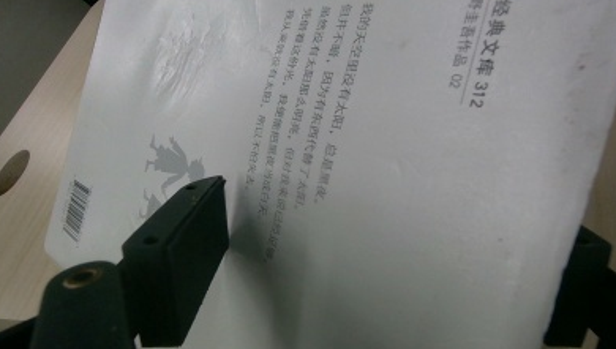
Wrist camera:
depth order the surface at (199,153) vs the barcode seen at (75,212) - farther = The barcode seen at (75,212).
distance from camera to the cover seen at (359,105) = 8.7 cm.
point-to-point distance the barcode seen at (75,212)–the cover seen at (359,105) = 15.8 cm.
depth of the surface at (537,105) = 6.5 cm.
farther item, the surface at (311,250) vs the surface at (465,165) = The surface at (311,250).
range delta the surface at (201,7) minus the surface at (321,239) = 2.9 cm.
depth to the surface at (441,153) = 7.4 cm.
